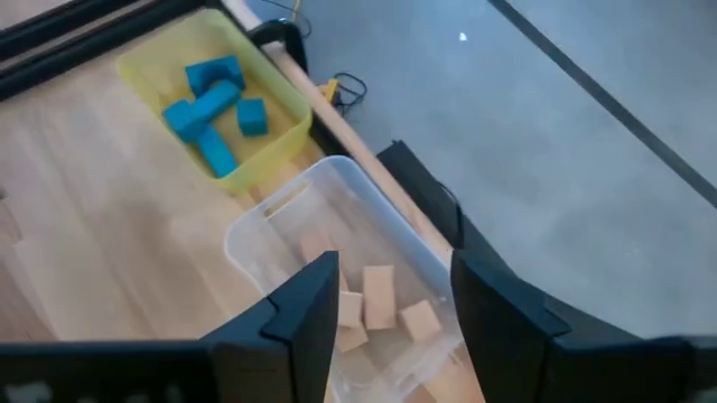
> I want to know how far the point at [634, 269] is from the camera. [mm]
1294 mm
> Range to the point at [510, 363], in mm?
71 mm
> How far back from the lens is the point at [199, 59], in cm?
44.3 cm
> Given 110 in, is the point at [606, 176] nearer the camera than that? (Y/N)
Y
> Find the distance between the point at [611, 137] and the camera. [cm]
148.1 cm
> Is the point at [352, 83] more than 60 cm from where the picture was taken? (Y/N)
Y
